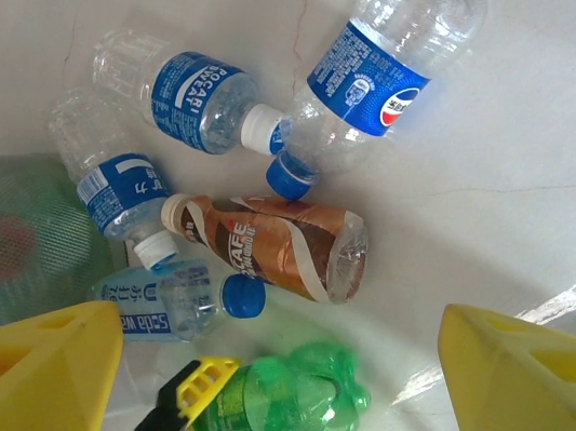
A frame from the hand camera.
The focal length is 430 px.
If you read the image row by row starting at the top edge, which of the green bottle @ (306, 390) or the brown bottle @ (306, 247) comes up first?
the brown bottle

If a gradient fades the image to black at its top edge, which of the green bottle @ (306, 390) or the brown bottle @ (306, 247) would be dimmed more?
the brown bottle

